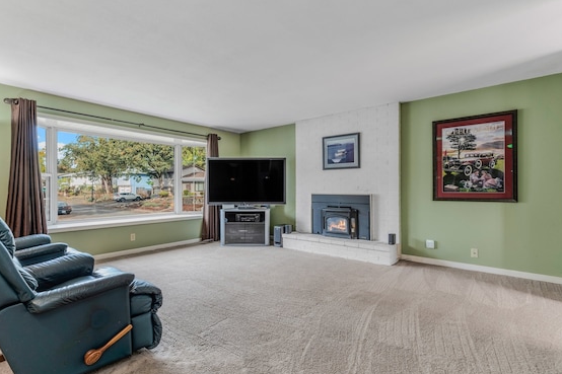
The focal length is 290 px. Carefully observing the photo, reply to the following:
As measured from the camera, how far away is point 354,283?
3.39m

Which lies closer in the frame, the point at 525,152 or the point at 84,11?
the point at 84,11

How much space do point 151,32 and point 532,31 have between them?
123 inches

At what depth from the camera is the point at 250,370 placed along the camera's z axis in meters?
1.73

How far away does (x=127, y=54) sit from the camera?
2765mm

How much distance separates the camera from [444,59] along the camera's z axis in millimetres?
3062

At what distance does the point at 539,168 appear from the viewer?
3564mm

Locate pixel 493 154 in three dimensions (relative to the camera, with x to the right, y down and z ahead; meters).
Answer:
(2.64, -0.40, 3.83)

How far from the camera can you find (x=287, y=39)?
258 centimetres

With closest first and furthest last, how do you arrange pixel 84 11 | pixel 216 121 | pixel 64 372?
pixel 64 372, pixel 84 11, pixel 216 121

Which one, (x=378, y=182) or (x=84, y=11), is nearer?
(x=84, y=11)

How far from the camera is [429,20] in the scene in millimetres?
2356

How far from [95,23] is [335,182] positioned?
3.93 meters

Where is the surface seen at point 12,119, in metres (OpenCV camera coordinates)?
(-3.31, -0.84, 3.49)

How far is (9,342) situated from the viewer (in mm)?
1362

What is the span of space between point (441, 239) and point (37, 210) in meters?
5.35

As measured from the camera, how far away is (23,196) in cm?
342

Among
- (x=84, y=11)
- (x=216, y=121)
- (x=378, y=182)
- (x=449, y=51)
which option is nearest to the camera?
(x=84, y=11)

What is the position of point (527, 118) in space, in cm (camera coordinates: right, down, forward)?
(289, -81, 365)

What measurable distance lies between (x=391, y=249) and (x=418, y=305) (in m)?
1.48

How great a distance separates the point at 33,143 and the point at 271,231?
417 cm

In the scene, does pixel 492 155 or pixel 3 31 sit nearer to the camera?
pixel 3 31

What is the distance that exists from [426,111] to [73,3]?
13.8 feet
